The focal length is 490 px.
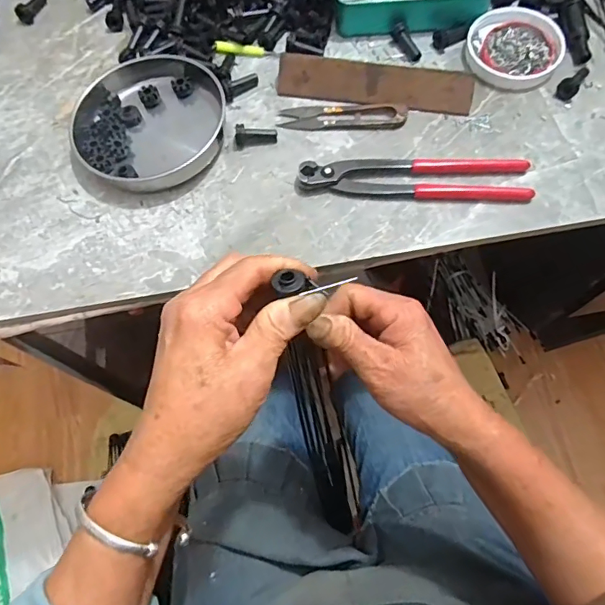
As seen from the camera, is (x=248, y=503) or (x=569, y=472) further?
(x=569, y=472)

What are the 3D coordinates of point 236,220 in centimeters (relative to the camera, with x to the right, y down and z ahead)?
(-5.7, -7.1, 42.9)

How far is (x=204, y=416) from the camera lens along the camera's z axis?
0.236 metres

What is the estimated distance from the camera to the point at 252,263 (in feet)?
0.892

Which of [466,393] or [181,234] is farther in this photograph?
[181,234]

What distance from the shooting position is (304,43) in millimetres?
493

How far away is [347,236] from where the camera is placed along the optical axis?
0.419m

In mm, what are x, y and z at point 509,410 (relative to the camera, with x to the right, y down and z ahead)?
(479, 251, 1134)

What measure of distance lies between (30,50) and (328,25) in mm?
319

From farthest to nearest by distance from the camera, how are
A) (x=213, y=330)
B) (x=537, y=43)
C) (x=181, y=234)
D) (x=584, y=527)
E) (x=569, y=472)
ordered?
1. (x=569, y=472)
2. (x=537, y=43)
3. (x=181, y=234)
4. (x=584, y=527)
5. (x=213, y=330)

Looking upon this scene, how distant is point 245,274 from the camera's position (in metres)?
0.265

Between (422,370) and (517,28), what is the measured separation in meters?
0.392

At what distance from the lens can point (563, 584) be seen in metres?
0.299

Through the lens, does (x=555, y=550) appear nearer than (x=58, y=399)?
Yes

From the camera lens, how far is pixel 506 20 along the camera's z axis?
1.613ft

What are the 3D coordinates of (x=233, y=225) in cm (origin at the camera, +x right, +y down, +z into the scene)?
(-6.0, -6.7, 42.7)

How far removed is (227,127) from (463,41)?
0.821ft

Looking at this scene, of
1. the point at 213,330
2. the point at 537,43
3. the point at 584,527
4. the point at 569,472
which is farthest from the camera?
the point at 569,472

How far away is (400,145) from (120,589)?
0.401m

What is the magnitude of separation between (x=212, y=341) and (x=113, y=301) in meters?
0.202

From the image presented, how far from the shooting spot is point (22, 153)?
1.545 ft

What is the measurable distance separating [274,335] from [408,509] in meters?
0.345

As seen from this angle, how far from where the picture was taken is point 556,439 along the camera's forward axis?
3.693 ft
